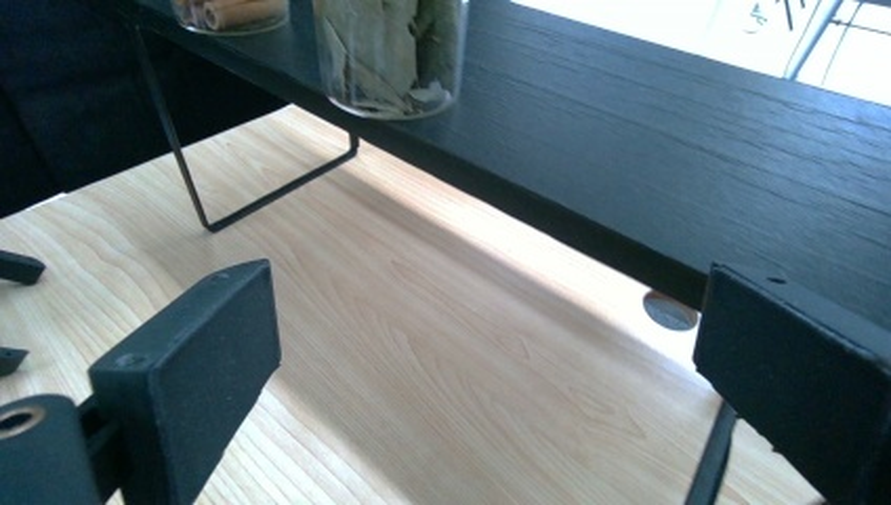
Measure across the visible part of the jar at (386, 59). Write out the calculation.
Actual span ≈ 6.1 cm
Opposite edges: (320, 59), (461, 59)
Apparent span = 461 − 320 = 141 px
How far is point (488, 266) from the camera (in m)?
0.441
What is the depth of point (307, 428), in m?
0.317
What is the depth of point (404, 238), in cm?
46.1
